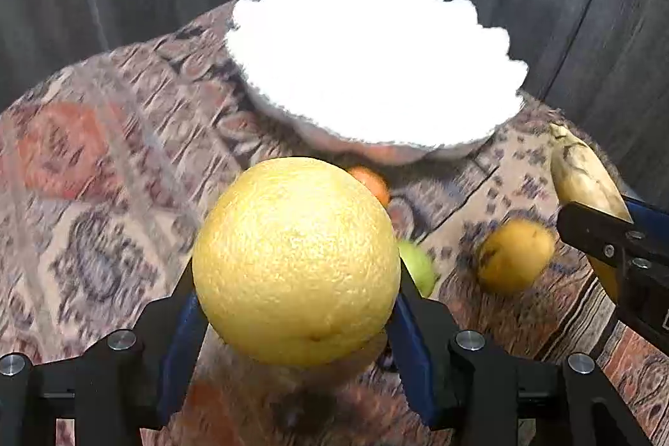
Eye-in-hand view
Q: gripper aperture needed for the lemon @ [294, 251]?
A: 1.9 inches
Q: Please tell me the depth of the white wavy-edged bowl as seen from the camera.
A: 16.0 inches
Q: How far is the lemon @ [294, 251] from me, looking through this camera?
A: 3.2 inches
